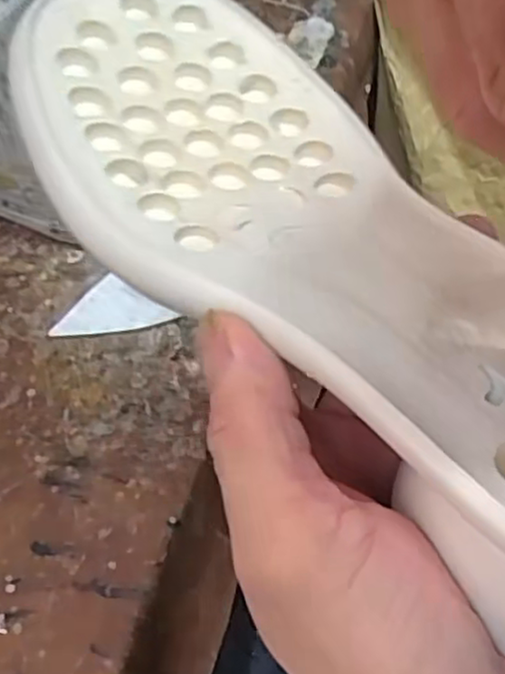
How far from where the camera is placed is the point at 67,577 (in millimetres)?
343

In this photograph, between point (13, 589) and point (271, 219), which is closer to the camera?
point (271, 219)

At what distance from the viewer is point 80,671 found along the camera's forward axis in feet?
1.04

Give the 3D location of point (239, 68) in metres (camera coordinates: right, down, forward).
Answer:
(-0.002, -0.082, 0.255)

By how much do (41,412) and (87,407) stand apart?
0.02 meters

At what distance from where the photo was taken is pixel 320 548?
13.4cm

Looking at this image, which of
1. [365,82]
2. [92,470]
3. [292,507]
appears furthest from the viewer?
[365,82]

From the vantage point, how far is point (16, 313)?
16.94 inches

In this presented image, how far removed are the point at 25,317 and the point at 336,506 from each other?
1.055 ft

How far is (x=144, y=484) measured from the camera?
364mm

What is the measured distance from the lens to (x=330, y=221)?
0.676ft

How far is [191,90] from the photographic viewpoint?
9.81 inches

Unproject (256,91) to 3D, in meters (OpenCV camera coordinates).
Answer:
(0.004, -0.075, 0.251)

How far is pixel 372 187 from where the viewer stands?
0.21 meters

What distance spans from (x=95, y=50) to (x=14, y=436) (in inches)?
8.25

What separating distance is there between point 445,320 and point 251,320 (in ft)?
0.15

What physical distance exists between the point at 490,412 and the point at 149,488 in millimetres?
250

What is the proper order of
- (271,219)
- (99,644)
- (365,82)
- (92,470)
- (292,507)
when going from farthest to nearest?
(365,82), (92,470), (99,644), (271,219), (292,507)

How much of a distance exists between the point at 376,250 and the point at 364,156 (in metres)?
0.04

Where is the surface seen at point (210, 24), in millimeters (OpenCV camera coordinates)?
(-11, -98, 264)

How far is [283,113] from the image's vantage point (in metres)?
0.24

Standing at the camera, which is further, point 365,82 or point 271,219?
point 365,82
